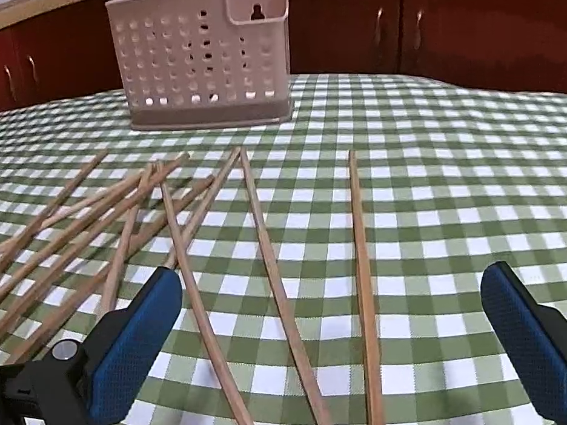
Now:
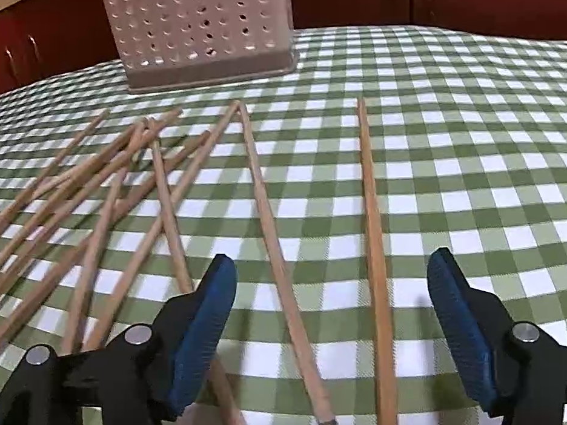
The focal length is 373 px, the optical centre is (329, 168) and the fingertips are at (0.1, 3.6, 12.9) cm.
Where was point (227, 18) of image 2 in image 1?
[230, 67]
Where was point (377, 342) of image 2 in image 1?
[367, 366]
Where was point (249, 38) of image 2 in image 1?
[250, 87]
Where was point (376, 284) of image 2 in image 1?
[366, 318]
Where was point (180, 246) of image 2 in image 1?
[193, 281]
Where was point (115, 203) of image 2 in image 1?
[130, 238]
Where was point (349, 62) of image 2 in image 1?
[340, 113]
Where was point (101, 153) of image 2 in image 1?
[112, 189]
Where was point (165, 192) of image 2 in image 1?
[176, 231]
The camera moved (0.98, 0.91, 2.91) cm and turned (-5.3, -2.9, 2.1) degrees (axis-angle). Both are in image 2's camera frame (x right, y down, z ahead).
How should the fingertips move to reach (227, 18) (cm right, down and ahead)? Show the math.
In image 1: (230, 67)
Lens distortion: too large to triangulate
Depth by eye: about 30.2 cm
Right of the camera: about -9.0 cm
Down from the camera: about -13.3 cm
Offset = (right, down, depth) - fingertips = (-9.0, -13.3, 30.2) - (0.1, 3.6, 12.9) = (-9.1, -16.9, 17.3) cm
Between the fingers? no
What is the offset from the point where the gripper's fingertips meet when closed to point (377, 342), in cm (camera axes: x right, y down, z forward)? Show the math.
In image 1: (367, 366)
Lens distortion: too large to triangulate
Depth by eye: about 12.5 cm
Right of the camera: about 1.8 cm
Down from the camera: about 6.4 cm
Offset = (right, down, depth) - fingertips = (1.8, 6.4, 12.5) - (0.1, 3.6, 12.9) = (1.7, 2.8, -0.4) cm
Between the fingers? no
